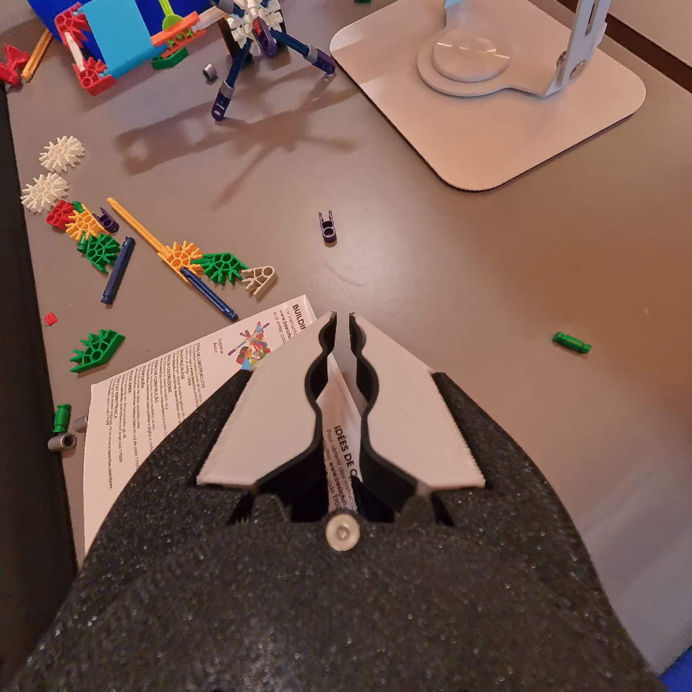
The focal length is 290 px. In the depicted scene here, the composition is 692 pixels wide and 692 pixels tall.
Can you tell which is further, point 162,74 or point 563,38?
point 162,74

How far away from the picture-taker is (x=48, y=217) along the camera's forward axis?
0.238 meters

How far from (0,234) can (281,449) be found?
31.8 cm

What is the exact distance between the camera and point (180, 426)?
0.076 metres

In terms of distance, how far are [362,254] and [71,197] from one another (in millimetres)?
261

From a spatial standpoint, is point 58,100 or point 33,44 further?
point 33,44

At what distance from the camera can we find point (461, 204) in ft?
0.673

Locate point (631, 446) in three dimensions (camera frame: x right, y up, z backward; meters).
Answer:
(0.147, -0.052, -0.149)

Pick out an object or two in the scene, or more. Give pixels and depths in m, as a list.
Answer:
- purple clip [327,228]: 0.205 m
- built toy model [254,34]: 0.202 m
- printed leaflet [168,393]: 0.172 m

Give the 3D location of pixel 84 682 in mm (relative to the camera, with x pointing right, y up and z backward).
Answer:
(-33, -42, -36)

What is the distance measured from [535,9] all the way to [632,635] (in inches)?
17.17

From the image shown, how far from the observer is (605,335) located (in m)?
0.167

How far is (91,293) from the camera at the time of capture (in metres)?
0.217

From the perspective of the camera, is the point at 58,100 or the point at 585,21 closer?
the point at 585,21

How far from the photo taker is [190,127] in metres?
0.261

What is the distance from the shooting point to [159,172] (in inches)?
9.76

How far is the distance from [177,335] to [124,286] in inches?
2.53

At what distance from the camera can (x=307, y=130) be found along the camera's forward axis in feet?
0.800
